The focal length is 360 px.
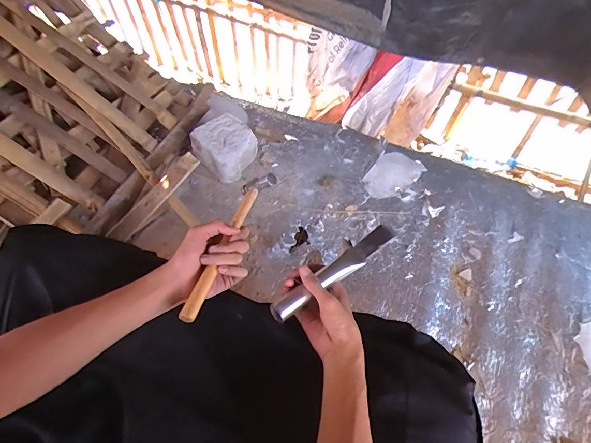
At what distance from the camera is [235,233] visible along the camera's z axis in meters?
0.546

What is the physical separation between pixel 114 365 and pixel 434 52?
1.212 m

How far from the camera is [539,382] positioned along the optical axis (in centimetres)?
62.4

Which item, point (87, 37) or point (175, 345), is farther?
point (87, 37)

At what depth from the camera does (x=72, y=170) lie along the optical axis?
733 mm

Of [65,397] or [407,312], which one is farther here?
[407,312]

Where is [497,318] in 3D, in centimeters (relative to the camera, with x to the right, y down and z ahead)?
(38.2, 18.4, 68.7)

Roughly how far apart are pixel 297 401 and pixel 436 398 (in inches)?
7.06

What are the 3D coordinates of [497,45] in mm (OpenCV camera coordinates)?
(617, -536, 1108)

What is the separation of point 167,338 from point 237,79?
1518 millimetres

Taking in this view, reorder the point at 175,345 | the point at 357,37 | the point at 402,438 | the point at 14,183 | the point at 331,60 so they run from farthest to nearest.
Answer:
1. the point at 331,60
2. the point at 357,37
3. the point at 14,183
4. the point at 175,345
5. the point at 402,438

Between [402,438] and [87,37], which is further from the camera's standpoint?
[87,37]

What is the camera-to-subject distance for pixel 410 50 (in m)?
1.180

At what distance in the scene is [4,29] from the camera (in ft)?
2.320

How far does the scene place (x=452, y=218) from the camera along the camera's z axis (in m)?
0.800

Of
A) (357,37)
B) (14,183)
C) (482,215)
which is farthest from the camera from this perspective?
(357,37)

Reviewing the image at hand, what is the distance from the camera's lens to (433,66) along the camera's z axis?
1.247 m

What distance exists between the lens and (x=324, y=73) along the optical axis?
4.619 feet

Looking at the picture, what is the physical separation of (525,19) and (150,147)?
3.482ft

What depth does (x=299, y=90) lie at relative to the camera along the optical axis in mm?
1595

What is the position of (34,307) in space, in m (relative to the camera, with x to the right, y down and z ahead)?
(-0.329, 0.108, 0.459)

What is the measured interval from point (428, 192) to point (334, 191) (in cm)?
21.7

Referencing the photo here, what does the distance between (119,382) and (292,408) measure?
22.2 centimetres
